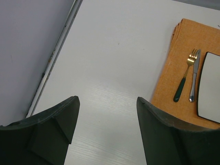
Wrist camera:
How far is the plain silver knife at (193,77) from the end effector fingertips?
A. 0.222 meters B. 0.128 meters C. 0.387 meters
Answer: C
